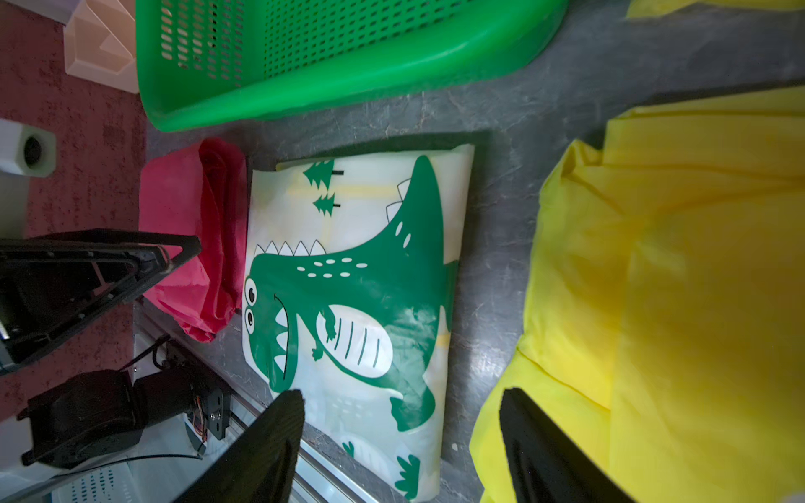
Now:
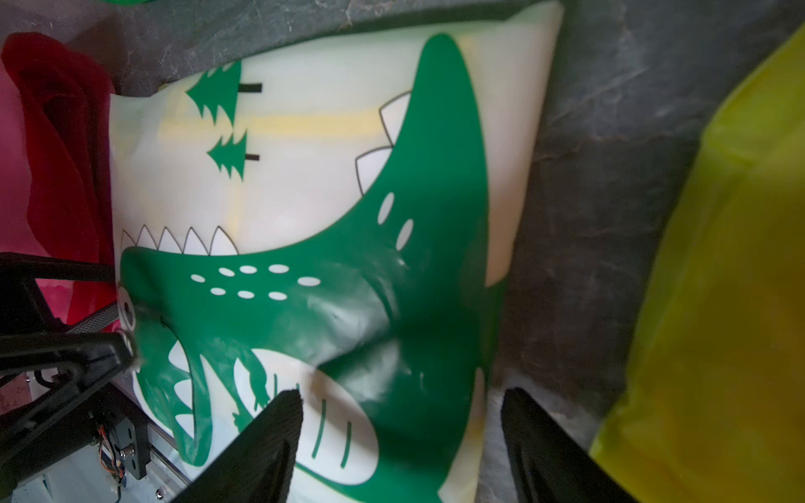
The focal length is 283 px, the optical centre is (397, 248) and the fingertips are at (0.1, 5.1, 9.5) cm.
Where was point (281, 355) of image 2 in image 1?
[345, 306]
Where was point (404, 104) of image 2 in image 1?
[407, 183]
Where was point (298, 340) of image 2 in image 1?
[354, 297]
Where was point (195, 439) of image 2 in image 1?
[284, 372]
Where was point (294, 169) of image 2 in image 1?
[358, 212]
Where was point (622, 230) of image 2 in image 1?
[519, 241]
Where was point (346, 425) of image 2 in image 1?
[377, 341]
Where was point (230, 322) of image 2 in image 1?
[317, 291]
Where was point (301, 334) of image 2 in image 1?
[356, 293]
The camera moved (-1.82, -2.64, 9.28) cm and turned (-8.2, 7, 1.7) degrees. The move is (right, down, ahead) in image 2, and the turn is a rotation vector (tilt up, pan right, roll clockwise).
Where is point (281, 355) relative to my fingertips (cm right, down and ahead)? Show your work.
In image 1: (345, 306)
Lens distortion: small
Without the rotation = (345, 306) rotated by (8.2, -7, -1.7) degrees = (311, 268)
Parallax in y = 268 - 355 = -87 px
Pixels from centre = 268 - 248 = 20 px
Depth = (focal length * move down - pixels from centre * move ahead) / parallax = (283 * (-2.64) - 20 * 9.28) / (-87) = (-747.12 - 185.6) / (-87) = -932.72 / (-87) = 10.7 cm
Right of the camera ~ -4.4 cm
Down from the camera ~ 3.8 cm
From the fingertips = (right, down, depth) - fingertips = (-4.4, 3.8, 10.7) - (0.1, 5.1, 9.5) = (-4.5, -1.3, 1.2) cm
Between the fingers? no
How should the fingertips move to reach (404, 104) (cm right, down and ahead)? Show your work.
In image 1: (407, 183)
Lens distortion: small
Without the rotation = (407, 183) rotated by (8.2, -7, -1.7) degrees = (369, 138)
Parallax in x = 369 - 404 = -35 px
Pixels from centre = 369 - 397 = -28 px
Depth = (focal length * move right - pixels from centre * move ahead) / parallax = (283 * (-1.82) - (-28) * 9.28) / (-35) = (-515.06 - (-259.84)) / (-35) = -255.22 / (-35) = 7.3 cm
Right of the camera ~ 0.2 cm
Down from the camera ~ -3.5 cm
From the fingertips = (right, down, depth) - fingertips = (0.2, -3.5, 7.3) - (0.1, 5.1, 9.5) = (0.1, -8.6, -2.2) cm
Between the fingers? no
